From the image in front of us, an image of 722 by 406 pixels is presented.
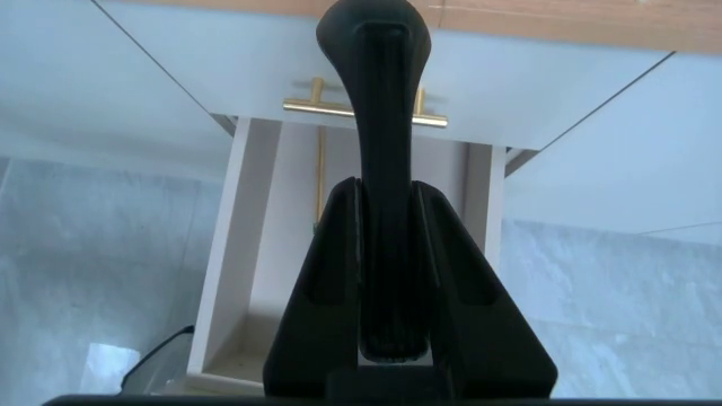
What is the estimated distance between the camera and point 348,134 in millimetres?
643

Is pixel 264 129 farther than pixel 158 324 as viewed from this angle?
No

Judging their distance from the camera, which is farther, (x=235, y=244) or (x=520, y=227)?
(x=520, y=227)

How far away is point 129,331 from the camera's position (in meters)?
0.966

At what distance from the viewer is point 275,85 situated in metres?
0.358

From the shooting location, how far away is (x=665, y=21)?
0.747 feet

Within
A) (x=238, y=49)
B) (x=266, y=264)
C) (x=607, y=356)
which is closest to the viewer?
(x=238, y=49)

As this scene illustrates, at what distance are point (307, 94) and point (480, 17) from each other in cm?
18.9

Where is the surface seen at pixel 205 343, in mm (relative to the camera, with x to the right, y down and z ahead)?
(-186, 173, 444)

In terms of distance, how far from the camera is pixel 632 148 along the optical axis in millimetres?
409

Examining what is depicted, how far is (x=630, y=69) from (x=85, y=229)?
123.0 cm

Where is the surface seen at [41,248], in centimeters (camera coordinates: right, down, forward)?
(-87.8, 13.2, 100.7)

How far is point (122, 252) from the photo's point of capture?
100.4 centimetres

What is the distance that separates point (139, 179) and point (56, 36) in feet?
2.652

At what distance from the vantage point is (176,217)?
1.017 metres

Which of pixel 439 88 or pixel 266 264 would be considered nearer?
pixel 439 88

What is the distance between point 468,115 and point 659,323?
918mm

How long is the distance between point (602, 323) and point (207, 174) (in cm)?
103.5

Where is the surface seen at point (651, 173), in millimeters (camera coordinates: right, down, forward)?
(375, -36, 471)

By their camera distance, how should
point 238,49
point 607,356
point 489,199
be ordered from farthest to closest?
point 607,356, point 489,199, point 238,49

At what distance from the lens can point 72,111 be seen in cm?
52.9

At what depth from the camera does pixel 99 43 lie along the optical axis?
0.321 meters

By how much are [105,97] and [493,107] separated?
0.454m
